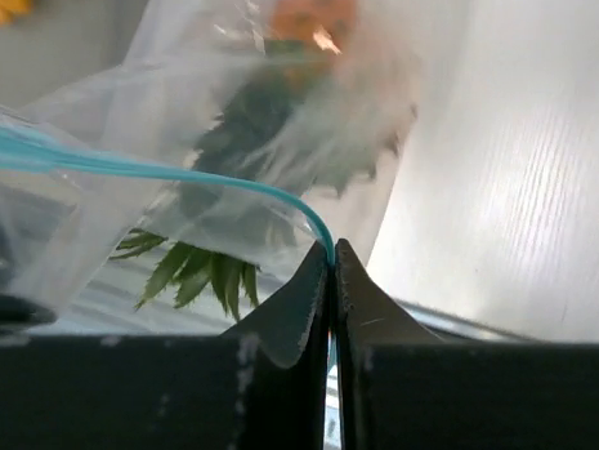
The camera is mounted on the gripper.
Input: camera to the point at [594, 243] distance pls
Output: 0.379 m
Input: Kindly provide the distance between the point at [23, 435] and the point at [594, 243].
Output: 0.424 m
Input: How far back from the lens is the point at [581, 237]?
Output: 0.381 m
Input: Estimate the camera's range to the point at [23, 435].
Output: 0.034 m
Input: Less than 0.3 m from the camera: is that where the point at [402, 16] is? Return a boolean.
Output: false
Input: the depth at the point at [586, 84]?
Output: 0.356 m
Input: Straight-line distance, the point at [572, 21] to the point at [402, 16]?
Output: 0.125 m
Input: Estimate how far the point at [586, 84] lies from the point at [593, 243] in the physical scene.
Output: 0.121 m
